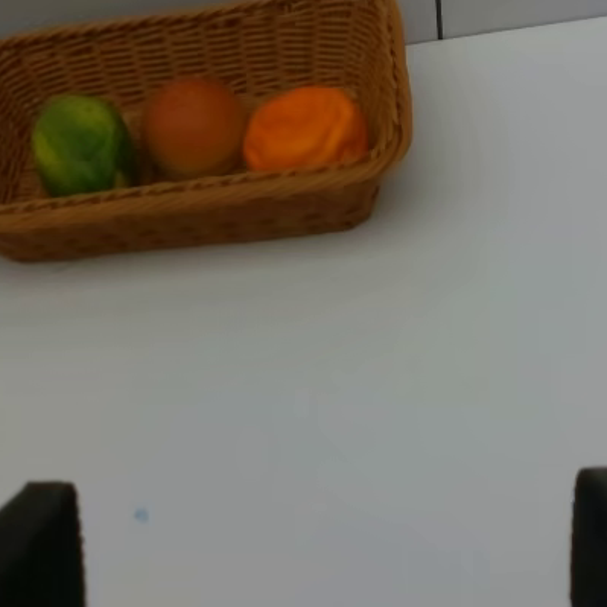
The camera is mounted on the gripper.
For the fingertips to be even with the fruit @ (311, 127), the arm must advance forty-one centimetres.
